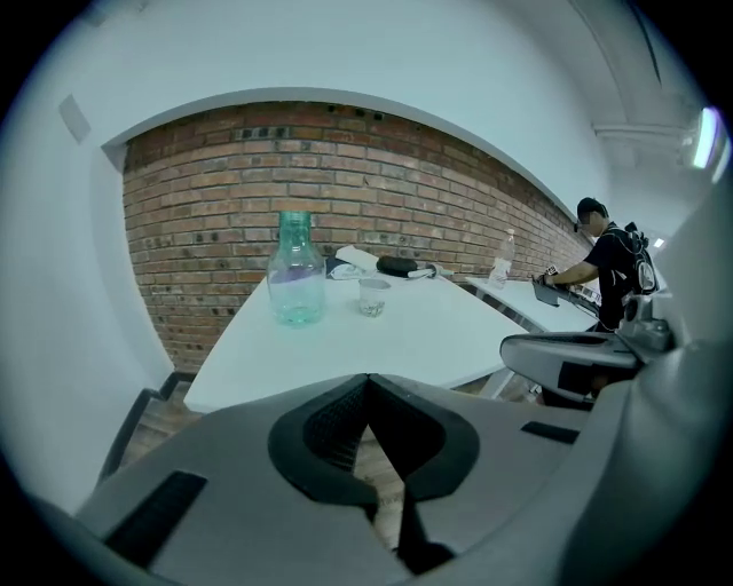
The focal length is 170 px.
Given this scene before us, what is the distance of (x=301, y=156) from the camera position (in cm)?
53.2

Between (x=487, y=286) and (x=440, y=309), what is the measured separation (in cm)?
52.5

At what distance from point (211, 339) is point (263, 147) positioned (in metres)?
0.955

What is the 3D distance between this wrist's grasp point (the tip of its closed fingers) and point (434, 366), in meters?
0.224

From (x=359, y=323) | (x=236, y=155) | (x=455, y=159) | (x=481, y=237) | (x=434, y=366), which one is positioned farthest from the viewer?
(x=481, y=237)

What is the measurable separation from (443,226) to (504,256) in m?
0.347

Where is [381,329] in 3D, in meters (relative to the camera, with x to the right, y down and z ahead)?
(0.035, 0.082, 0.376)

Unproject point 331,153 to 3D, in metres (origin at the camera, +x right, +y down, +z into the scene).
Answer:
(-0.134, -0.533, 0.555)

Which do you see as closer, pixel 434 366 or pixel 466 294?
pixel 434 366

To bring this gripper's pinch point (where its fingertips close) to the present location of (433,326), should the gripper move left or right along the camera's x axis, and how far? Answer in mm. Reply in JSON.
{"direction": "right", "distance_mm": 156}

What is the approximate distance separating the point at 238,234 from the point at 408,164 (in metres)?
0.762

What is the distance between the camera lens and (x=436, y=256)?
0.847 m

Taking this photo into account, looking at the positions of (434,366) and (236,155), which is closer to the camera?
(434,366)

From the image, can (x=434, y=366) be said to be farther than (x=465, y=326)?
No

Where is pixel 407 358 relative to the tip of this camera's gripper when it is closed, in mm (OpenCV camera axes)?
(67, 69, 191)

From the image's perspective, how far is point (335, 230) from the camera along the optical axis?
0.681 m

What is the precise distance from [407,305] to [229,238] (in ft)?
2.386

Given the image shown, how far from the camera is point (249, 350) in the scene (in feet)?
0.887

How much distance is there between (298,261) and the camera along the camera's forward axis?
30.8 centimetres

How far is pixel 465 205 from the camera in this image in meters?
0.768

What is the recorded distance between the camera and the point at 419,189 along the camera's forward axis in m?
0.690

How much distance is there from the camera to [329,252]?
0.711 metres

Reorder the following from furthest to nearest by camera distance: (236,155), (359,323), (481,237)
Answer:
(481,237), (236,155), (359,323)

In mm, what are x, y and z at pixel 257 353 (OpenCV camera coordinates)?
(-194, 109, 269)

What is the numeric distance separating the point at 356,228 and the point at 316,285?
1.459 ft

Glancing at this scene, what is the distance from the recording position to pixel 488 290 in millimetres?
760

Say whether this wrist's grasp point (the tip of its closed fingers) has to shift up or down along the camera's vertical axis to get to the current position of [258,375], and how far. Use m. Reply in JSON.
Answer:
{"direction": "down", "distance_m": 0.077}
